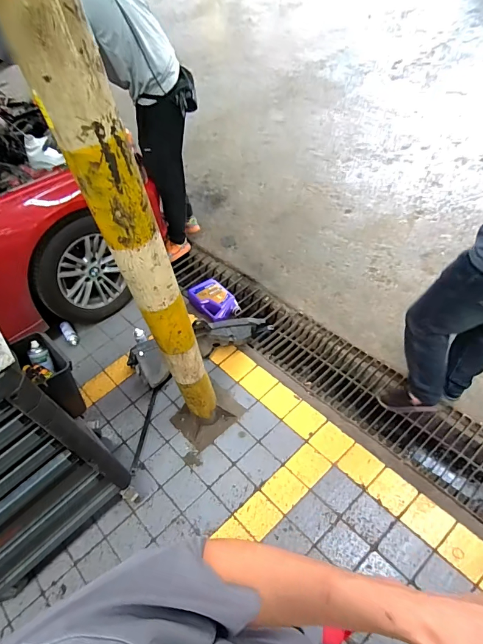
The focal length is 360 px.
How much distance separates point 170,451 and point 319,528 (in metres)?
0.730

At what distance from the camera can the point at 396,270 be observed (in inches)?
92.63

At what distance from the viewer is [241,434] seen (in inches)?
64.80

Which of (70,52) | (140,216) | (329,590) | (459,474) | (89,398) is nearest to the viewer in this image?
(329,590)

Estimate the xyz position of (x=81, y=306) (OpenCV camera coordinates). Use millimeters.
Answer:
(-951, -72, 2102)

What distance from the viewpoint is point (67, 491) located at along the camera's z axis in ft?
3.659

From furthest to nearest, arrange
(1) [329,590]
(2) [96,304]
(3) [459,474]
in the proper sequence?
(2) [96,304]
(3) [459,474]
(1) [329,590]

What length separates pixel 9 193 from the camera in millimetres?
1775

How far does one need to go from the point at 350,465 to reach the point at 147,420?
0.974m

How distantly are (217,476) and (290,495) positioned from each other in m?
0.328

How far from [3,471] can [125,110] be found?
88.78 inches

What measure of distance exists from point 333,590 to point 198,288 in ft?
6.835

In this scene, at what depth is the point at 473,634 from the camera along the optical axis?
27.4cm

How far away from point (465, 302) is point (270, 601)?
122.1 cm

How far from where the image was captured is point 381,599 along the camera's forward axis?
30.4 centimetres

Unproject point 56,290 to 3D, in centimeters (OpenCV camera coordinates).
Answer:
(-101.5, -15.3, 195.6)

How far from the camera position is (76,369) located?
197.9 cm

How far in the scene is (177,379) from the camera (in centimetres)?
132.9

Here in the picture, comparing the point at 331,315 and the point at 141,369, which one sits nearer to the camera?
the point at 141,369

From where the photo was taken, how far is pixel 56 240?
1.848 meters

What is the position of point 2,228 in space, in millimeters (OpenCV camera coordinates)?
(-1169, -437, 1773)

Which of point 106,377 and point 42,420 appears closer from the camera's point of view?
point 42,420

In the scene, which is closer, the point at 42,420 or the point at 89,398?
the point at 42,420
